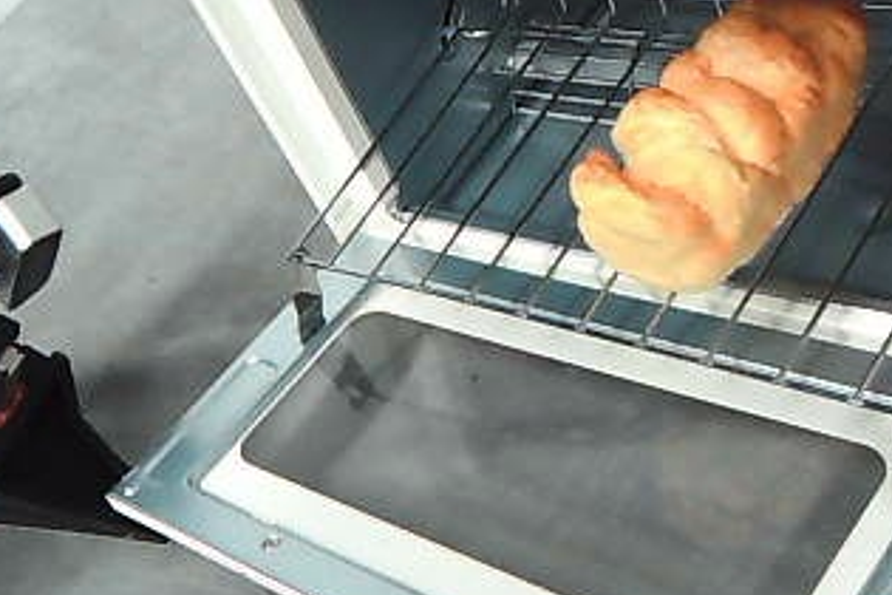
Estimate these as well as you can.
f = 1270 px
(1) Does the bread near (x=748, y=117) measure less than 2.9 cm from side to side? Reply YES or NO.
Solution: NO
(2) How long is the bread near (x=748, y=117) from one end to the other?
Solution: 10.6 cm
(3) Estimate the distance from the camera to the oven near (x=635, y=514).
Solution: 46.3 cm
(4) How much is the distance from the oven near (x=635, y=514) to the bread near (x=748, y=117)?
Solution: 14.9 cm
